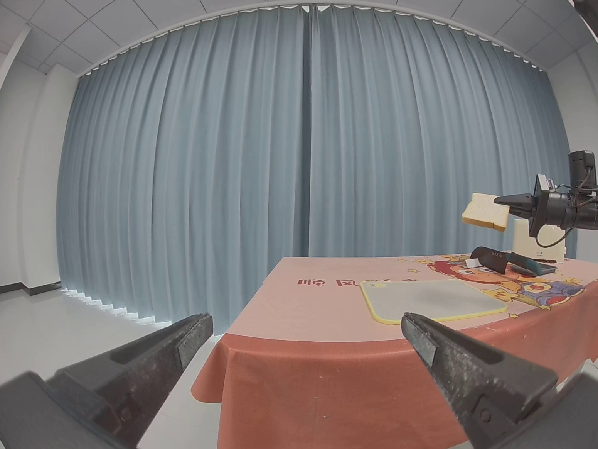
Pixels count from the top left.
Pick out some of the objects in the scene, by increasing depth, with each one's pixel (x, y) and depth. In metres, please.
- white board with yellow border: [447, 299], 0.310 m
- blue curtain: [411, 117], 1.250 m
- blue curtain: [182, 167], 1.345 m

